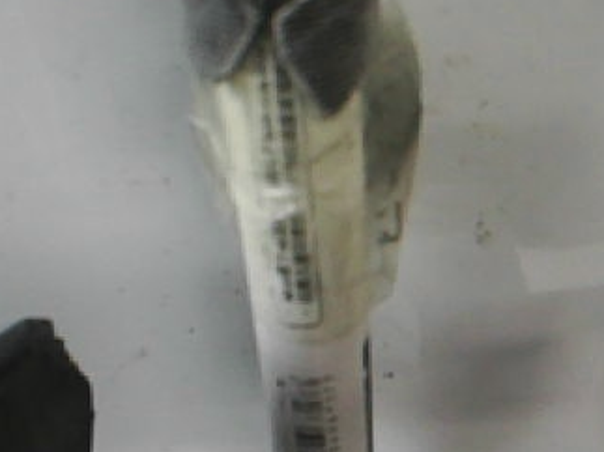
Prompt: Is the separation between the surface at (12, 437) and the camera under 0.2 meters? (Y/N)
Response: Y.

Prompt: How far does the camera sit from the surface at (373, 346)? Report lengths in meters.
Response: 0.154 meters.

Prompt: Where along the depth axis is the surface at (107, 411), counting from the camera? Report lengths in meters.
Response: 0.157 meters.

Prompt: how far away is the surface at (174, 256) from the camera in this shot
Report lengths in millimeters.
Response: 141 millimeters.

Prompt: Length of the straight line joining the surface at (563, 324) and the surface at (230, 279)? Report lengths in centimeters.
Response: 5.6 centimeters.

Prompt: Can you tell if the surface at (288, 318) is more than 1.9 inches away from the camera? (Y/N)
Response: Y.

